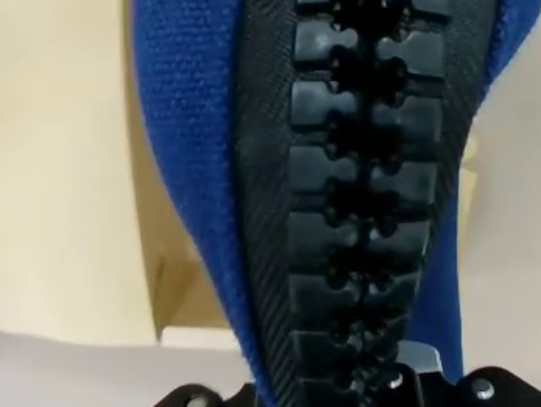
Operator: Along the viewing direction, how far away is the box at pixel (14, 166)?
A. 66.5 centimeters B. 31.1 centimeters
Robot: B. 31.1 centimeters
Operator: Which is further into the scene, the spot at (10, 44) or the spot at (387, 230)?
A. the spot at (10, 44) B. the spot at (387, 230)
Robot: A. the spot at (10, 44)
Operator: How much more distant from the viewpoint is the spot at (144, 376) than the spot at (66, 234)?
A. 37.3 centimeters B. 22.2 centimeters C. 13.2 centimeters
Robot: C. 13.2 centimeters
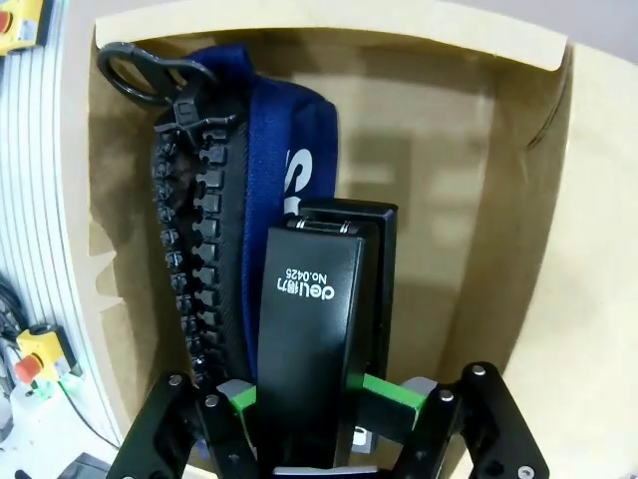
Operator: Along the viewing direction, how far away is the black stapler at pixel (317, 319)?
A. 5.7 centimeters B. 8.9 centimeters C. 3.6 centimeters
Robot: B. 8.9 centimeters
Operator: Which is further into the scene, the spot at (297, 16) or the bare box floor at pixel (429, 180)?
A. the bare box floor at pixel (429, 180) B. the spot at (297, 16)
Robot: A. the bare box floor at pixel (429, 180)
